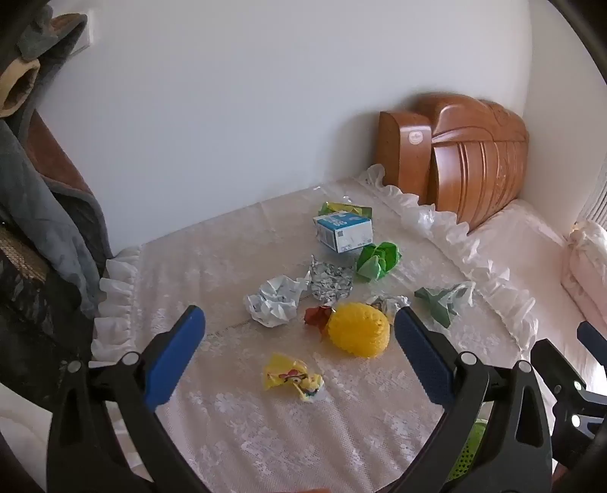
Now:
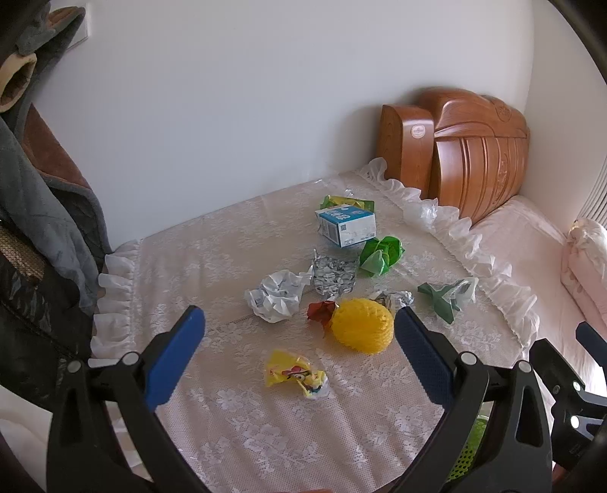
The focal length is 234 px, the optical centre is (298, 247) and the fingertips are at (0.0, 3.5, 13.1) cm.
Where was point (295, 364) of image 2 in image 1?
[292, 368]
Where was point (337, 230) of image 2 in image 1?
[334, 236]
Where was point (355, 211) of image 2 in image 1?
[352, 218]
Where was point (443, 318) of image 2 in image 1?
[440, 323]
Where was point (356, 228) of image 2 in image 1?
[352, 234]
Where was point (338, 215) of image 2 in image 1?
[336, 222]
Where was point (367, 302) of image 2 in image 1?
[363, 307]
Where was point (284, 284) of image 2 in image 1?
[282, 290]
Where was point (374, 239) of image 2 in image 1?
[371, 245]
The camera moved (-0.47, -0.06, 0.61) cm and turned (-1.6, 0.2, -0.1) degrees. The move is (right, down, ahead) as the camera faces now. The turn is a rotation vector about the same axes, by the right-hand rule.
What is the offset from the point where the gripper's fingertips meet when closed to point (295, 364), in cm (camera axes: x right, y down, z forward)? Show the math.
Match in image 1: (292, 368)
Lens distortion: small
With the camera's turn undone = (292, 368) rotated by (1.6, -0.2, 0.1) degrees = (291, 360)
Shift in x = 291 - 295 = -4 px, too small to triangulate
Depth by eye ≈ 23.8 cm
Right of the camera ≈ -0.4 cm
Down from the camera ≈ 13.1 cm
From the fingertips = (right, down, depth) - fingertips = (-0.4, 13.1, 23.8) - (0.0, 3.5, 13.1) = (-0.4, 9.6, 10.7) cm
Is that point where the fingertips would close? no
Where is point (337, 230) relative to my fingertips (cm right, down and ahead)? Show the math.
Match in image 1: (334, 236)
Lens distortion: small
With the camera's turn undone = (334, 236) rotated by (1.6, -0.2, 0.1) degrees = (333, 230)
Shift in x = 333 - 337 = -4 px, too small to triangulate
Depth by eye ≈ 33.6 cm
Right of the camera = (x - centre x) · depth / focal length = (337 - 298) · 33.6 / 234 = 5.6 cm
Down from the camera = (y - centre y) · depth / focal length = (230 - 247) · 33.6 / 234 = -2.4 cm
From the fingertips = (right, down, depth) - fingertips = (5.6, -2.4, 33.6) - (0.0, 3.5, 13.1) = (5.6, -5.9, 20.5) cm
Is that point where the fingertips would close? no
